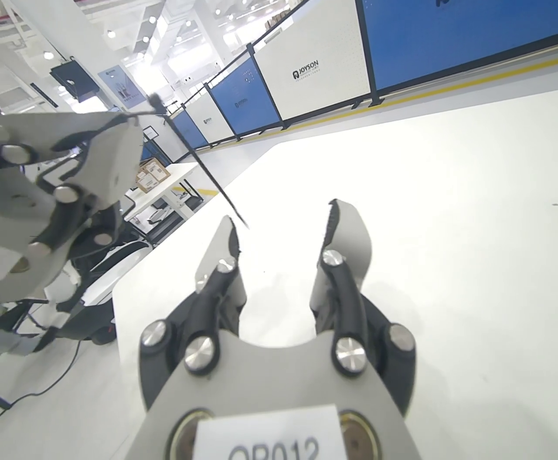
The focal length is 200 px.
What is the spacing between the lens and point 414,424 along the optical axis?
11.7cm

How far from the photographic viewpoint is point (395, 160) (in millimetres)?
299

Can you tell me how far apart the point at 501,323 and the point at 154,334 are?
0.655 feet

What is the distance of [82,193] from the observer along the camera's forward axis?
3.96 inches

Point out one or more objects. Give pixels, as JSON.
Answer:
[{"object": "zip tie", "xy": [207, 173]}]

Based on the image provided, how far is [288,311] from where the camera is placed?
20.4 centimetres

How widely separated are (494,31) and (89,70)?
148.47 inches

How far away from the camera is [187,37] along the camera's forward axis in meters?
3.725

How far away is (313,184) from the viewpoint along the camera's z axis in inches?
13.67

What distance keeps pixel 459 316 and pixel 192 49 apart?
545.2 cm

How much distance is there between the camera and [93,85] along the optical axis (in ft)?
7.798

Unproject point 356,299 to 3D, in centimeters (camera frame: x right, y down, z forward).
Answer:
(2.2, 3.0, 6.8)

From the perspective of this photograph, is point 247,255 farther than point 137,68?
No

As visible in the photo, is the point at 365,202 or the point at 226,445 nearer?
the point at 226,445

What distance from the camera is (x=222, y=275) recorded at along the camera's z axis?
0.258 feet

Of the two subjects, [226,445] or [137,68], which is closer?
[226,445]

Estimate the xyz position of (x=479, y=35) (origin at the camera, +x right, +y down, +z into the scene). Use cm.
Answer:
(117.5, -113.6, 121.7)

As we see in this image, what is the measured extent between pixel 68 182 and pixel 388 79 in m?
2.055
